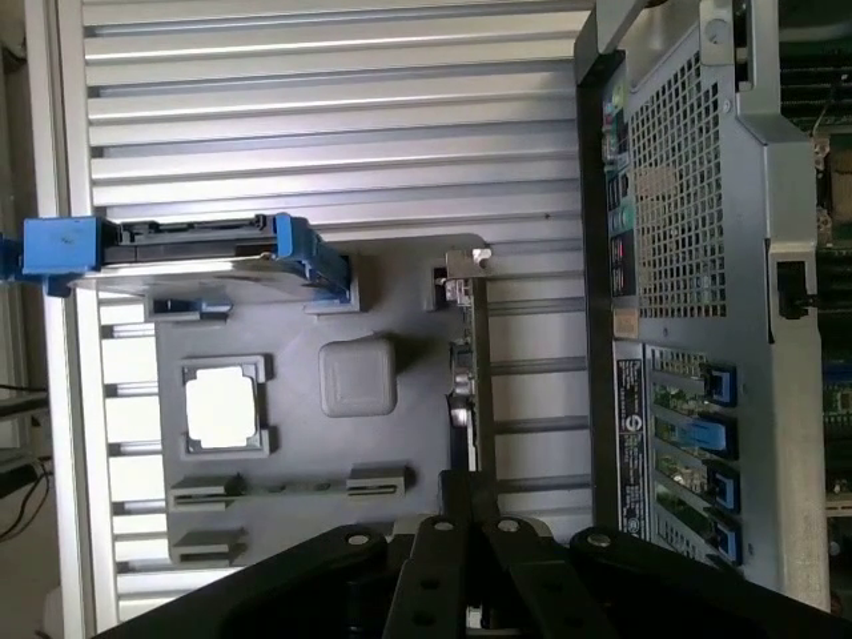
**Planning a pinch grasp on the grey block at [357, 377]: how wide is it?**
1.1 in or so.

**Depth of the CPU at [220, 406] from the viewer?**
Its depth is about 12.8 in.

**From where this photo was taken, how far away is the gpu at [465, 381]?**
About 10.6 in.

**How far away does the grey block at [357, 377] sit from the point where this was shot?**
It's 7.9 in away.

